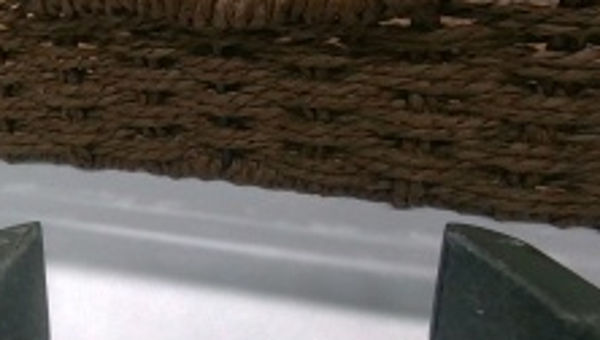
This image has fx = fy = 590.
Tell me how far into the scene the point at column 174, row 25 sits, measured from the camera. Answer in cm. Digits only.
15.1

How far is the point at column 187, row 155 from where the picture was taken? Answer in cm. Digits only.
17.5

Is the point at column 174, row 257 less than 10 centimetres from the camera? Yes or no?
no

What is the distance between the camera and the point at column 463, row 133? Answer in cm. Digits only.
15.3

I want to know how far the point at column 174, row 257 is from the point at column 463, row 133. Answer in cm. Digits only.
8.0

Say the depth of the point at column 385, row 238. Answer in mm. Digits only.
163

